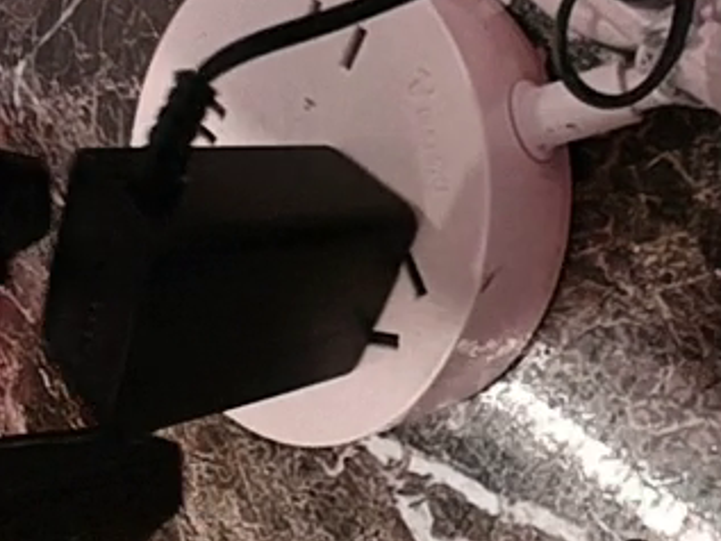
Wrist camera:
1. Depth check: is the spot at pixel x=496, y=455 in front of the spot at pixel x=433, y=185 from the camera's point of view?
No
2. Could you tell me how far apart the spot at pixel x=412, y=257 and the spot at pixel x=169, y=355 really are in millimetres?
45
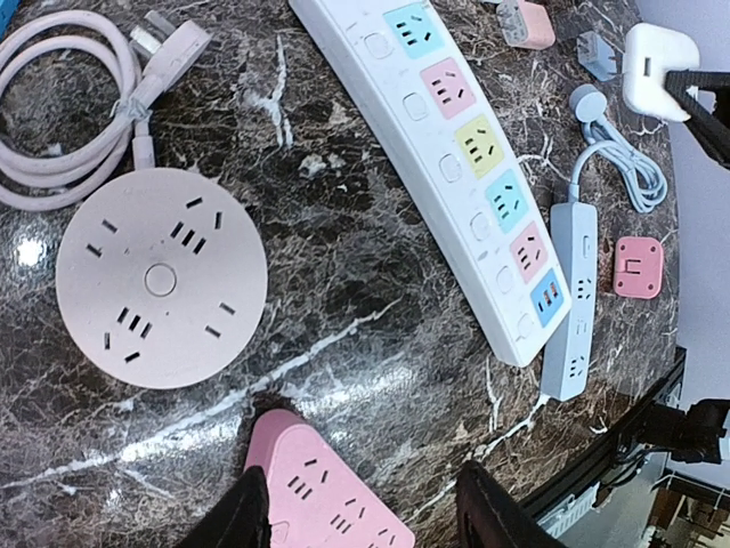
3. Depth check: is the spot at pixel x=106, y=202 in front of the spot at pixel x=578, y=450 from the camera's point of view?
Yes
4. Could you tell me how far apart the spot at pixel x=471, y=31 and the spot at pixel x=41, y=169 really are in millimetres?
308
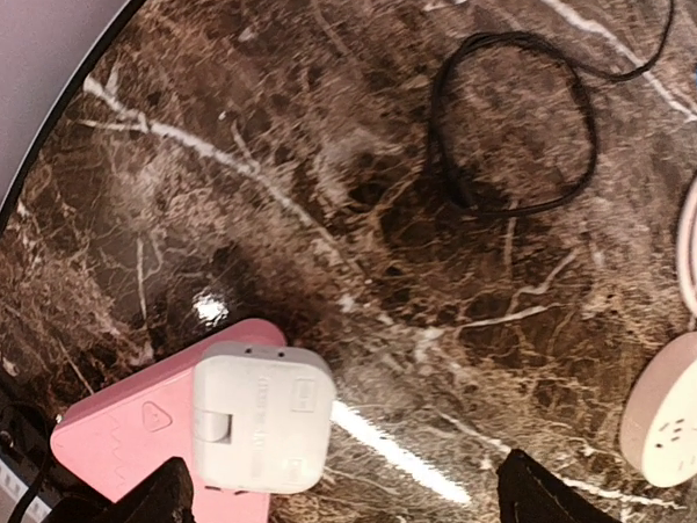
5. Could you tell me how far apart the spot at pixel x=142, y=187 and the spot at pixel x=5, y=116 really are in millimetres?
106
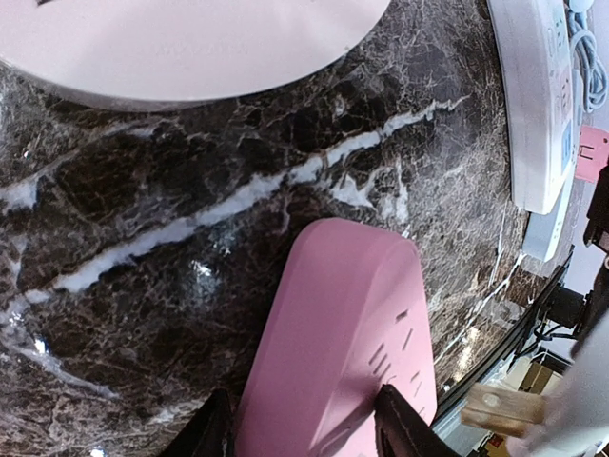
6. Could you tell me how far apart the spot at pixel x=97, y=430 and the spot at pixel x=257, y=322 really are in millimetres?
68
